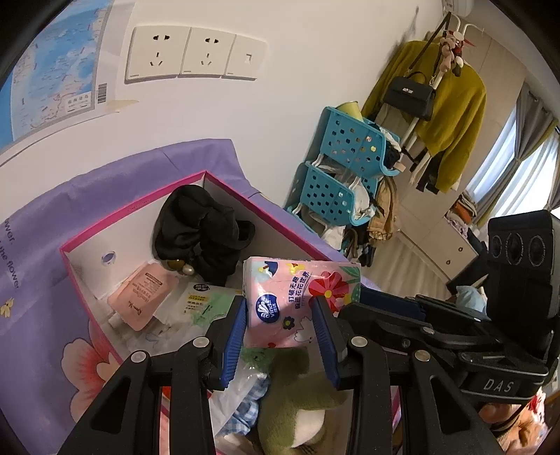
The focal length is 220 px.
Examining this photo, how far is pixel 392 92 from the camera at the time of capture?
2.109 feet

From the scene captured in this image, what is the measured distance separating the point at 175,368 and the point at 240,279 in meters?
0.187

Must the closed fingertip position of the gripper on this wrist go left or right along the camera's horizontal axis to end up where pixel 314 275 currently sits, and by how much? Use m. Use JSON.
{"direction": "right", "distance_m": 0.019}

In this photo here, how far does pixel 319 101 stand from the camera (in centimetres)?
53.0

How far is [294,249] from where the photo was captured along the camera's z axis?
205mm

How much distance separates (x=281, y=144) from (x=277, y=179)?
14.3cm

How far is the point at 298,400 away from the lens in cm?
10.8

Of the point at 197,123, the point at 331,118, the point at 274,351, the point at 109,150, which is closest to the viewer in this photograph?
the point at 274,351

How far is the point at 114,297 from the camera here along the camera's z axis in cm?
18.1

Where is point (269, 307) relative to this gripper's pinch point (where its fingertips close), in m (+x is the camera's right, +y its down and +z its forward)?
(-0.006, -0.001, -0.015)

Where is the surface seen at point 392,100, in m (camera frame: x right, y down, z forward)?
(0.472, -0.616, 0.668)

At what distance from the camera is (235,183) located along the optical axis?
1.301ft

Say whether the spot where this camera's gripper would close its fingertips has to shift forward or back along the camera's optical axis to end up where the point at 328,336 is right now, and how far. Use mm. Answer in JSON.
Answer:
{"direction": "back", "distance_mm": 47}

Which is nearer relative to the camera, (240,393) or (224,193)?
(240,393)

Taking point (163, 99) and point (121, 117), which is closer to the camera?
point (121, 117)

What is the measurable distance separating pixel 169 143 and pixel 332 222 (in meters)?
0.619

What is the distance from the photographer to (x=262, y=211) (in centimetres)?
20.4

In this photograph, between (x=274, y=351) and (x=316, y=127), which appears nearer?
(x=274, y=351)

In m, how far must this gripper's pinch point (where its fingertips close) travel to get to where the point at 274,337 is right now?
0.022

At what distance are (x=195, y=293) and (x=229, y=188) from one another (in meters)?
0.110

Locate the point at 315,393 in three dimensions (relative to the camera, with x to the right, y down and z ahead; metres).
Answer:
(0.021, 0.090, 0.110)

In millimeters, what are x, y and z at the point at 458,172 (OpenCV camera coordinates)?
(746, -313, 640)

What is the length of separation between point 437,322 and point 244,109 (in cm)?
46.1

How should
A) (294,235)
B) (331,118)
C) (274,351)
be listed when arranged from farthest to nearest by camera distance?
(331,118) > (294,235) > (274,351)

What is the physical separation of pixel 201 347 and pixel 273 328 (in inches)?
2.05

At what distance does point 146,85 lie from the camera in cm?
19.3

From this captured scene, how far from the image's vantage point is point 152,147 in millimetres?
279
